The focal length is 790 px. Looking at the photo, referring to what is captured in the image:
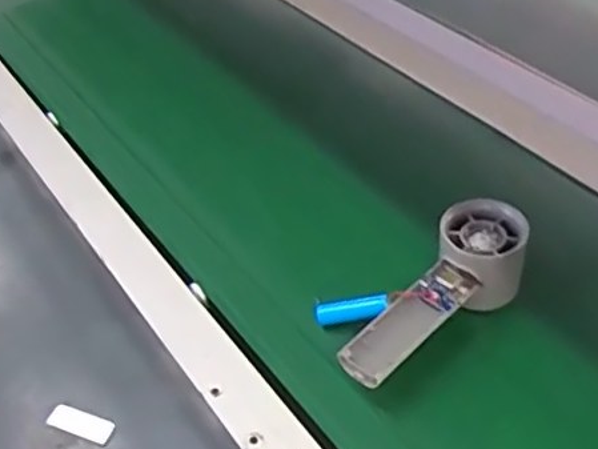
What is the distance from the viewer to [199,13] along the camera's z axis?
0.926 meters

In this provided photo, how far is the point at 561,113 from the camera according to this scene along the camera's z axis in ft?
2.452

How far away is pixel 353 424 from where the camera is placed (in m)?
0.500

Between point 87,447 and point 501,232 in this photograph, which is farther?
point 501,232

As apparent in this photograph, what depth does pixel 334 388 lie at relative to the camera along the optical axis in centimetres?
51.6

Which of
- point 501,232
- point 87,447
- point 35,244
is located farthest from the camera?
point 35,244

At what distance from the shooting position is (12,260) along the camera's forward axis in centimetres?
61.2

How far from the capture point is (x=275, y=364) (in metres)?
0.537

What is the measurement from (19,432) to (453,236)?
0.310 metres

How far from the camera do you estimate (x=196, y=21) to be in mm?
929

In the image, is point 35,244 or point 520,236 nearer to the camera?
point 520,236

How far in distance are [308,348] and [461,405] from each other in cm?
10.8

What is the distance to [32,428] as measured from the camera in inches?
19.64

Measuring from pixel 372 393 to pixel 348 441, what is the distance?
34 mm

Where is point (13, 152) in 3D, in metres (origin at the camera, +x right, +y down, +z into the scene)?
(-0.252, -0.063, 0.699)

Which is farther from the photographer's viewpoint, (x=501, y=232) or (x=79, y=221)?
(x=79, y=221)

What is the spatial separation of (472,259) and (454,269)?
1.5 centimetres

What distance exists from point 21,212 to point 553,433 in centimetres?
43.8

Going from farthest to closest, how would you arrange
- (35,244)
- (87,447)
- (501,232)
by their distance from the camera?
(35,244) → (501,232) → (87,447)

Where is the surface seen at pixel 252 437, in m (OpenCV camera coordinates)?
(-0.029, 0.130, 0.480)

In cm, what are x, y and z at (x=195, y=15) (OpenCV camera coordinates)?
(-12.1, -24.1, 92.6)

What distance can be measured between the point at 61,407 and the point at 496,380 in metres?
0.282

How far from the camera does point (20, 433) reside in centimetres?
49.8
